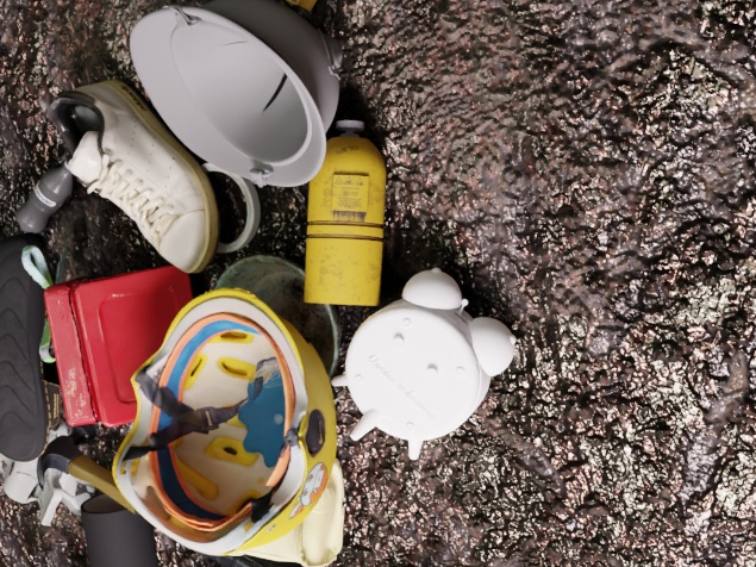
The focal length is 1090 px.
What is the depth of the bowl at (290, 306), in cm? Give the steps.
Opposite edges: (220, 275), (338, 364)
True span across the line of sight: about 14.7 cm
Span in pixels = sqrt((338 - 220)^2 + (364 - 275)^2) = 148 px
Distance = focal length * true span / span in pixels = 1090 * 14.7 / 148 = 108.3 cm
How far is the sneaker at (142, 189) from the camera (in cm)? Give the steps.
Opposite edges: (69, 93), (215, 250)
True span across the line of sight: about 21.6 cm
Span in pixels = sqrt((215 - 69)^2 + (250 - 93)^2) = 214 px
Distance = focal length * true span / span in pixels = 1090 * 21.6 / 214 = 110.0 cm
